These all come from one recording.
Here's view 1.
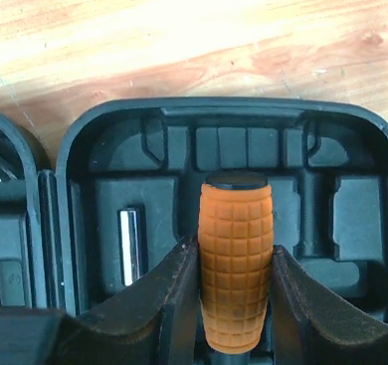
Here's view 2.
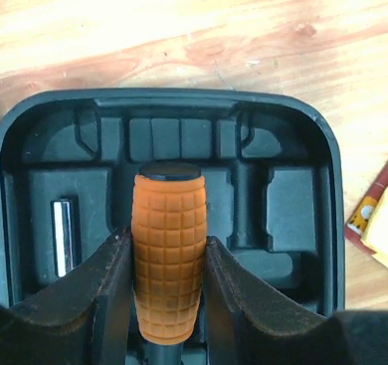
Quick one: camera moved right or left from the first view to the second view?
right
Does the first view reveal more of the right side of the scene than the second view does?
no
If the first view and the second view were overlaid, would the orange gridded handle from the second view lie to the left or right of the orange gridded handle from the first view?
left
